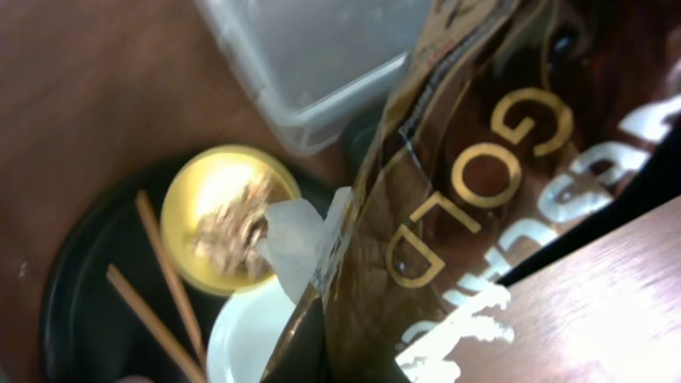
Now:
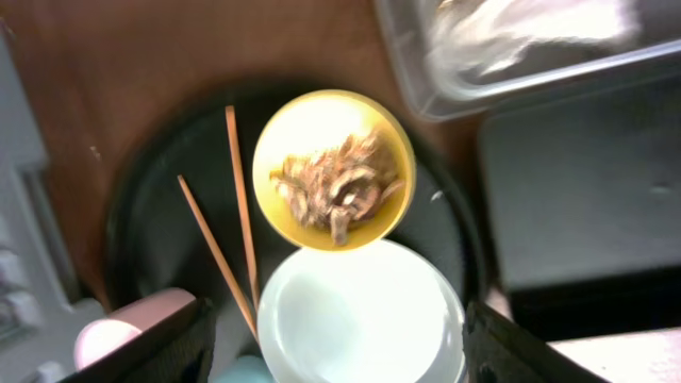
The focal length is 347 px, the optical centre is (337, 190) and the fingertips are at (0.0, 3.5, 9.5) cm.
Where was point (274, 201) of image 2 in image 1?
[195, 262]
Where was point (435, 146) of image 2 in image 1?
[321, 172]
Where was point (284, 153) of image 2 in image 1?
[195, 217]
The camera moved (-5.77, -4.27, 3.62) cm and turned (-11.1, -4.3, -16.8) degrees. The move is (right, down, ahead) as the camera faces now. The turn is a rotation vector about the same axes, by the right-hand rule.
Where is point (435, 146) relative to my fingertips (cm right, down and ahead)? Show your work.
Match in image 1: (321, 172)
Lens distortion: small
Without the rotation = (321, 172) rotated by (11.1, 4.3, 16.8) degrees = (363, 104)
Parallax in x = 363 − 435 = -72 px
Pixels from centre = 363 − 337 = 26 px
Depth = (focal length × move right − pixels from centre × move ahead) ÷ parallax = (347 × (-5.77) − 26 × 3.62) ÷ (-72) = (-2002.19 − 94.12) ÷ (-72) = -2096.31 ÷ (-72) = 29.1 cm
Right of the camera = (x − centre x) × depth ÷ focal length = (435 − 337) × 29.1 ÷ 347 = 8.2 cm
Down from the camera = (y − centre y) × depth ÷ focal length = (146 − 190) × 29.1 ÷ 347 = -3.7 cm
Offset = (right, down, depth) − fingertips = (8.2, -3.7, 29.1) − (0.0, 3.5, 9.5) = (8.2, -7.2, 19.6) cm
Between the fingers? no
